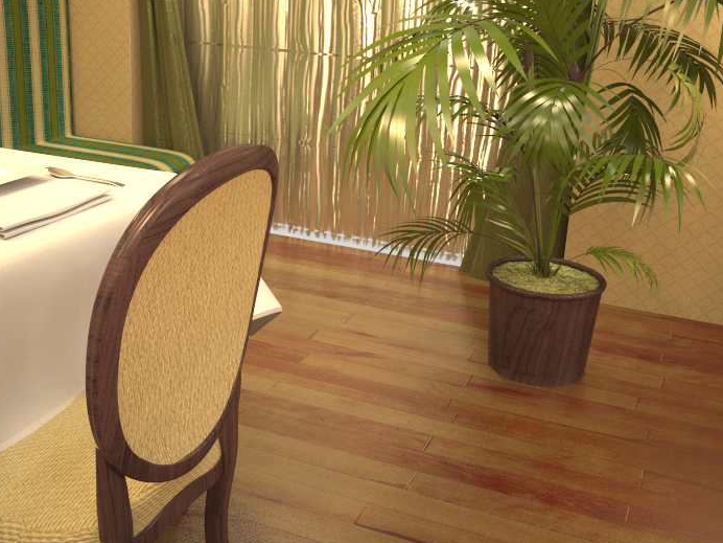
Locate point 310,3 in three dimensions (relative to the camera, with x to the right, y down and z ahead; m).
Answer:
(-0.20, -1.07, 3.65)

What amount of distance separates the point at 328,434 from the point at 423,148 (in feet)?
5.20

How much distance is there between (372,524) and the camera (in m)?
2.05

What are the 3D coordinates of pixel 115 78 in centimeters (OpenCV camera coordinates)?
(-105, -82, 389)

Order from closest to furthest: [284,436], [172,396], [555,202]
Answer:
[172,396]
[284,436]
[555,202]

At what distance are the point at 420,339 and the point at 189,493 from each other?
1.68 m

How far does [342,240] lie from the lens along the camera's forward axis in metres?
3.91

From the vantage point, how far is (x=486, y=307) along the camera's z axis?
3305 millimetres

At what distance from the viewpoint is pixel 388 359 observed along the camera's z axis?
9.35 ft

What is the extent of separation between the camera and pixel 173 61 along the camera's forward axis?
3.79 meters

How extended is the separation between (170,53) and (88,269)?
8.18ft

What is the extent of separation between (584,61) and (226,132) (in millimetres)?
1552

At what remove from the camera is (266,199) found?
1352mm

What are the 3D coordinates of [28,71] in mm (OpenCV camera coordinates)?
(-1353, -811, 3685)

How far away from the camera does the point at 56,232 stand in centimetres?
145

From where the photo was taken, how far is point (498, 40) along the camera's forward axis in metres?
2.02

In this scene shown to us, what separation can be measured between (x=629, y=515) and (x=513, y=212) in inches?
37.8

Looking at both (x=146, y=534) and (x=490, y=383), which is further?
(x=490, y=383)

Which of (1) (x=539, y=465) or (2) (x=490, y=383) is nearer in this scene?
(1) (x=539, y=465)

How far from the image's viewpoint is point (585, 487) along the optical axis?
2.25 meters

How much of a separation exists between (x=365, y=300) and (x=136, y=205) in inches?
68.3

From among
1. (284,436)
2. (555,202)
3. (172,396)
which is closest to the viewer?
(172,396)

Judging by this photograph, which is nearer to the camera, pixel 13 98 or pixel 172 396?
pixel 172 396
